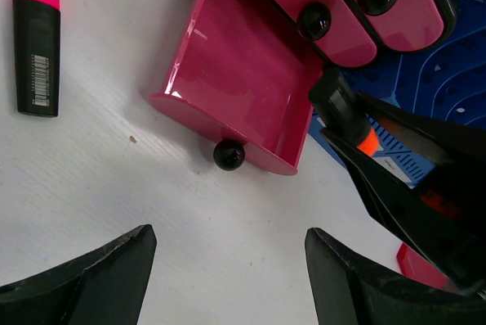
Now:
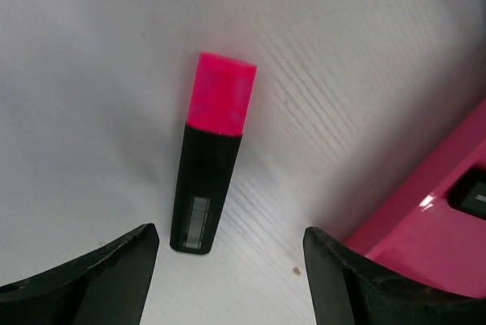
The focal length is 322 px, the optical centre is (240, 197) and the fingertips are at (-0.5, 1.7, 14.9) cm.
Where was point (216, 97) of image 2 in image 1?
out of view
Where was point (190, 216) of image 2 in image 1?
[33, 73]
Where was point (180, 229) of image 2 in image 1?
[25, 86]
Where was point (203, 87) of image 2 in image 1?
out of view
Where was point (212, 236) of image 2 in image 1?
[57, 92]
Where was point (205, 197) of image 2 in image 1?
[44, 56]
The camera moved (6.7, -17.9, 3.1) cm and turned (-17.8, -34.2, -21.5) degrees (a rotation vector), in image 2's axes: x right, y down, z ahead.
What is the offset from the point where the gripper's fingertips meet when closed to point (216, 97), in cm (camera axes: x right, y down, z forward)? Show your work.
Same point in image 1: out of view, so can't triangulate
Depth by eye ≈ 14.2 cm
Right of the camera = (x − centre x) × depth / focal length = (216 − 240) × 14.2 / 322 = -1.1 cm
Down from the camera = (y − centre y) × depth / focal length = (97 − 197) × 14.2 / 322 = -4.4 cm
From the fingertips = (right, down, depth) − fingertips = (-1.1, -4.4, 14.2) − (-0.5, 1.7, 14.9) = (-0.6, -6.1, -0.7) cm
Between the fingers? no
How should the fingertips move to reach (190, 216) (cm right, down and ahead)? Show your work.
Same point in image 1: (33, 73)
Lens distortion: small
With the camera's turn undone = (33, 73) rotated by (17.8, 34.2, 21.5) degrees = (308, -72)
Disparity in y = -72 − 216 = -288 px
Pixels from centre = -72 − 197 = -269 px
Depth = (focal length × move down − pixels from centre × move ahead) / disparity = (322 × (-17.9) − (-269) × 3.1) / (-288) = (-5763.8 − (-833.9)) / (-288) = -4929.9 / (-288) = 17.1 cm
Right of the camera = (x − centre x) × depth / focal length = (190 − 240) × 17.1 / 322 = -2.7 cm
Down from the camera = (y − centre y) × depth / focal length = (216 − 197) × 17.1 / 322 = 1.0 cm
From the fingertips = (right, down, depth) − fingertips = (-2.7, 1.0, 17.1) − (-0.5, 1.7, 14.9) = (-2.2, -0.7, 2.2) cm
Between the fingers? no
